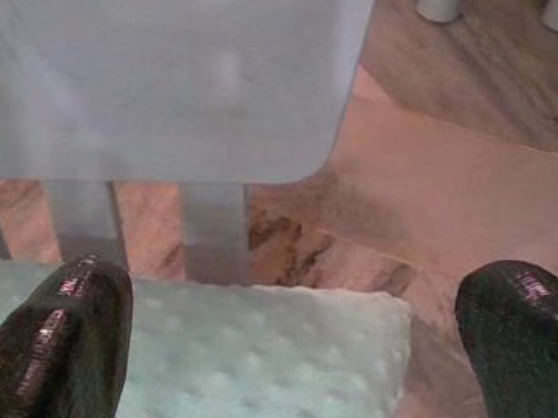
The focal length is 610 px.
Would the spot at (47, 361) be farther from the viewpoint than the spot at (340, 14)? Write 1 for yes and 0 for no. 0
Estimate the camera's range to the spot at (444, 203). 98.2 centimeters
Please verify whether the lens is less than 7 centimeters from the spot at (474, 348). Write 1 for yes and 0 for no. 0
